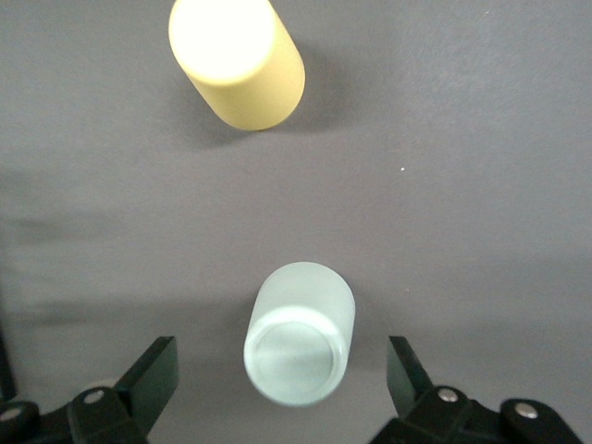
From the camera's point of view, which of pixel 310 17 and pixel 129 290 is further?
pixel 129 290

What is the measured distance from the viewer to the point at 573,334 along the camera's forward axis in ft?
0.868

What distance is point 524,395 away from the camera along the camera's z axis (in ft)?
0.887

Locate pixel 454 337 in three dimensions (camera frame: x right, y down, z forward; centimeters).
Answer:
(11.8, 8.6, 27.0)

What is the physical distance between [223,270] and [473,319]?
0.193 meters

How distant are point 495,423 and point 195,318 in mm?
226

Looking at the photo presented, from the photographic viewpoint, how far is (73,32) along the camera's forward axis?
266 mm

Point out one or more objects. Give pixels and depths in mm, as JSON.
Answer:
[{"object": "pale green cup", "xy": [300, 332], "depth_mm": 187}]

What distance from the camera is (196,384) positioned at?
0.284m

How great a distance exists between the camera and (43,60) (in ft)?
0.883

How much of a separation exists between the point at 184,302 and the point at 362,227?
14.9cm

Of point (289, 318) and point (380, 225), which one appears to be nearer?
point (289, 318)

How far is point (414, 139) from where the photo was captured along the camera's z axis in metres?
0.259

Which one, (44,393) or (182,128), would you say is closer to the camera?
(182,128)

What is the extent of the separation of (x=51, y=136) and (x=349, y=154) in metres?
0.229

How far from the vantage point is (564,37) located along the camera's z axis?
248 mm

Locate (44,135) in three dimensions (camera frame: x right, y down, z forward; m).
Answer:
(-0.196, -0.068, 0.274)

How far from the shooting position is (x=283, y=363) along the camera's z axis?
0.618ft
